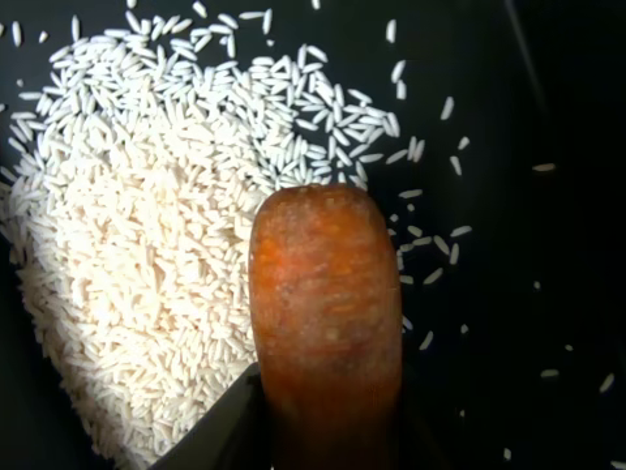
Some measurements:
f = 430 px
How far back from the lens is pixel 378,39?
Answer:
12.1 centimeters
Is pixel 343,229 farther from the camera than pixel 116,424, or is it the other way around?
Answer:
Pixel 116,424
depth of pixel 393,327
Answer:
8.0 centimeters
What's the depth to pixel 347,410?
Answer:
7.5 centimeters
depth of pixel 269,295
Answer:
8.0 centimeters
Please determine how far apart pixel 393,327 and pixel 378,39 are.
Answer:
8.5 centimeters
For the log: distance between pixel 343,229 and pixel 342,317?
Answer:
1.6 centimeters
